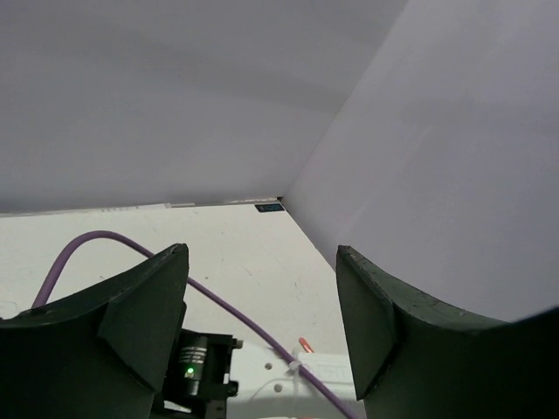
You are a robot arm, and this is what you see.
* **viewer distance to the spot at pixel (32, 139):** 0.576m
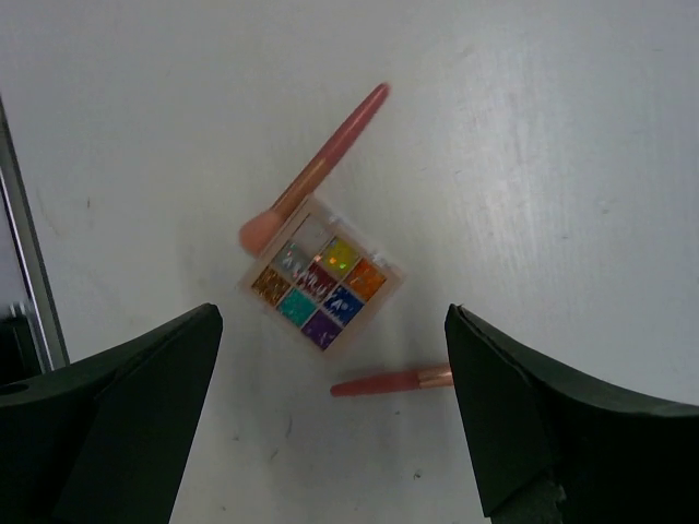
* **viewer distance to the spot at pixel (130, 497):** 0.092m
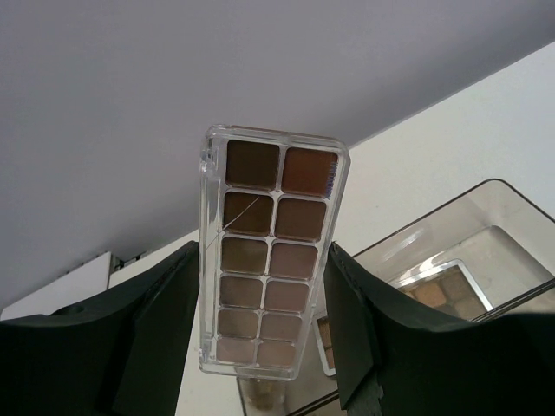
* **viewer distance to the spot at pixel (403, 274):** 0.283m
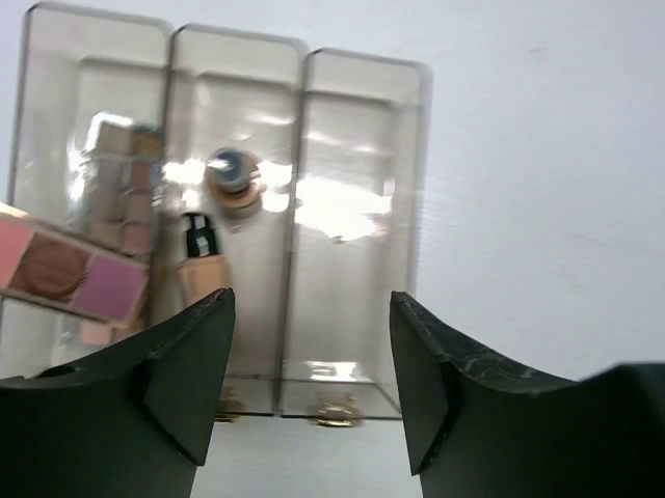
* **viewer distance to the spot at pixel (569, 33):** 0.340m
